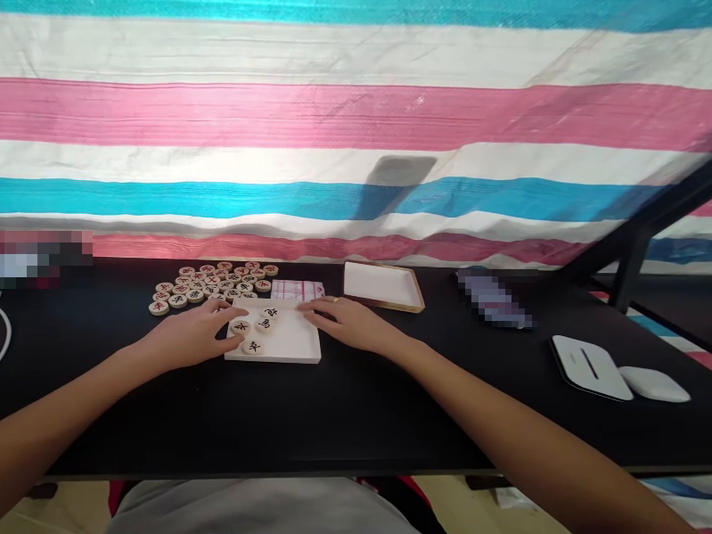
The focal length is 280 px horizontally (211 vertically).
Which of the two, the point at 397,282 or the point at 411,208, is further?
the point at 397,282

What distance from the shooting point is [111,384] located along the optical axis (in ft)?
0.627

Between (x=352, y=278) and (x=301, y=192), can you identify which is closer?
(x=301, y=192)

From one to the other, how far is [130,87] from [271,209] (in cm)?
23.3

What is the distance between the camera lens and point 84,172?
270mm

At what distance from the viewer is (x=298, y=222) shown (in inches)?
17.44

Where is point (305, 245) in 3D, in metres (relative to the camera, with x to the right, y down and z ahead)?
(-0.089, -0.051, 0.505)

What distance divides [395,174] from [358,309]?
9.06 inches

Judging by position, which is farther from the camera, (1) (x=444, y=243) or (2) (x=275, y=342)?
(1) (x=444, y=243)

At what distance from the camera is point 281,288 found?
0.456 metres

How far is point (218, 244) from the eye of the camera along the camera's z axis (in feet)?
1.528

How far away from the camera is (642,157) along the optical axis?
0.515m

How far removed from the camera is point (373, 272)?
562mm

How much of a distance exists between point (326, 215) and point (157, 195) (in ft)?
0.817

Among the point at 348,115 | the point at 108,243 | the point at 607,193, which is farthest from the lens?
the point at 607,193

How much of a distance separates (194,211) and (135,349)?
273 millimetres

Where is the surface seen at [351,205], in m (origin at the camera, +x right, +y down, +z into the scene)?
(-0.009, -0.115, 0.426)

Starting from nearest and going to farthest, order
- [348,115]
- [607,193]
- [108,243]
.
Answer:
[348,115]
[108,243]
[607,193]

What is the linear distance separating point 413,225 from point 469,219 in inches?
3.51

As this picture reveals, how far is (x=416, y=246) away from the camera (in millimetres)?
603

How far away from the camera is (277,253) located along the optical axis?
50.8 centimetres

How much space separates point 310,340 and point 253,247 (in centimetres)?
23.9

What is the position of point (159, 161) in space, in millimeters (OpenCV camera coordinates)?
(-227, -169, 288)
